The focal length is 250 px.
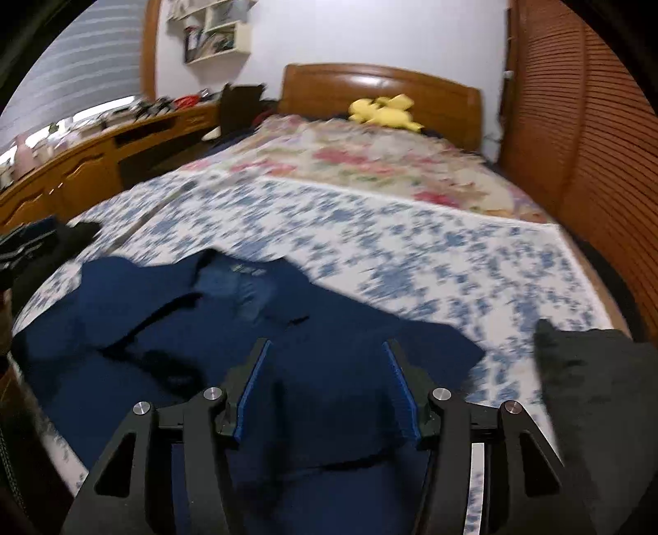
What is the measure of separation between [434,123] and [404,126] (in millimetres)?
276

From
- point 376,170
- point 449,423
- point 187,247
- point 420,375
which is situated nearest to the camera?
point 449,423

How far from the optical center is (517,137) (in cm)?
98.2

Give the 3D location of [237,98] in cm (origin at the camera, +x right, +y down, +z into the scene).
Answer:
(-44.3, -91.3, 98.0)

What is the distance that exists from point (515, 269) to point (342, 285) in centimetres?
35.4

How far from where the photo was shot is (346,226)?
1.563 ft

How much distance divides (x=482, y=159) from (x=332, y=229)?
1449 millimetres

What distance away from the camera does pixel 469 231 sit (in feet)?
1.680

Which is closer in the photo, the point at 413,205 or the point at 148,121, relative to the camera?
the point at 413,205

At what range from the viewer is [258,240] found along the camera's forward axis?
16.35 inches

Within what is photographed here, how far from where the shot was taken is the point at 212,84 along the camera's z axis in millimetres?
1535

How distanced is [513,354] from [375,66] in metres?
1.888

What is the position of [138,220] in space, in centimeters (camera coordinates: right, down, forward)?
(-42.7, -14.4, 45.9)

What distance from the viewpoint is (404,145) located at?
4.013 feet

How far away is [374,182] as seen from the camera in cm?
70.9

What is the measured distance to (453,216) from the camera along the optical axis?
22.28 inches

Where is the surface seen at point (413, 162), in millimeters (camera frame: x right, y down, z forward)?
(390, -549, 1033)

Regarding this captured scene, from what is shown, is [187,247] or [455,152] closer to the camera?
[187,247]

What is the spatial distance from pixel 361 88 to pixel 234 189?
1411 mm

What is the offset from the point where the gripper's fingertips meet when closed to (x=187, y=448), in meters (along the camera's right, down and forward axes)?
(-0.039, 0.008, -0.077)

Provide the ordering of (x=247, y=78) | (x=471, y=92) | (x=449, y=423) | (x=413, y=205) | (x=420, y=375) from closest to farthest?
1. (x=449, y=423)
2. (x=420, y=375)
3. (x=413, y=205)
4. (x=471, y=92)
5. (x=247, y=78)

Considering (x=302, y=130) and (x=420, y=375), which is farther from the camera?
(x=302, y=130)

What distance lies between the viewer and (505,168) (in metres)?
1.149

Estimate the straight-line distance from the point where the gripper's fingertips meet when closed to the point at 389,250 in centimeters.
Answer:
32.7

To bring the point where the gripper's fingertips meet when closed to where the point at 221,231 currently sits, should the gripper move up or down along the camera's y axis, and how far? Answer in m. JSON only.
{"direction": "up", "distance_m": 0.130}

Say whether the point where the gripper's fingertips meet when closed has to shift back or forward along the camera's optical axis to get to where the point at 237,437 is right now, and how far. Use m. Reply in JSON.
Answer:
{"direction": "back", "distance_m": 0.066}

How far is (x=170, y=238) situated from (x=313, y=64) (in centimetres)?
175.8
